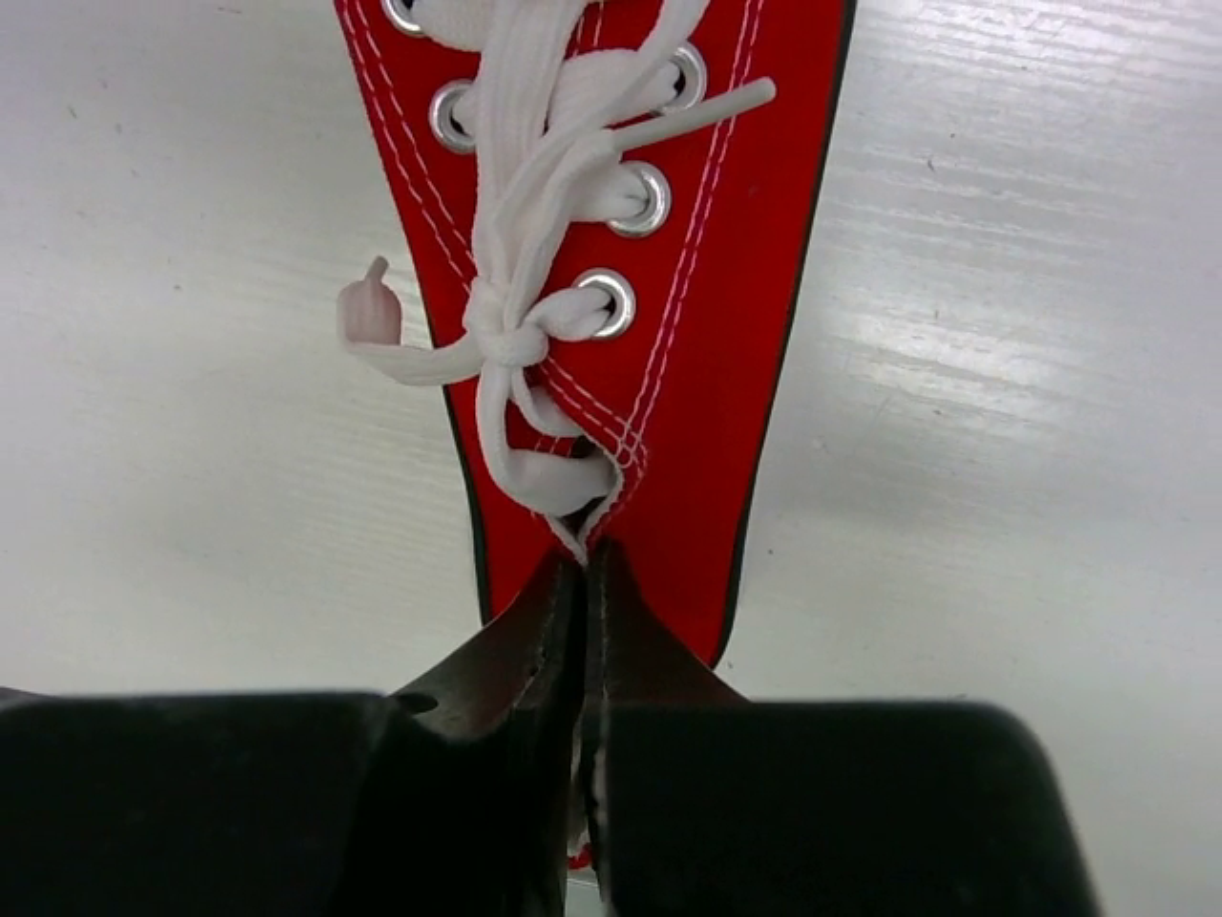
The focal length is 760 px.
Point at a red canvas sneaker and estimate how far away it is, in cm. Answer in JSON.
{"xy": [604, 167], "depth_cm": 12.5}
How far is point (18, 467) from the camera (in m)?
0.206
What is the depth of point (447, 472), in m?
0.191
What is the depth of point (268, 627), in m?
0.223
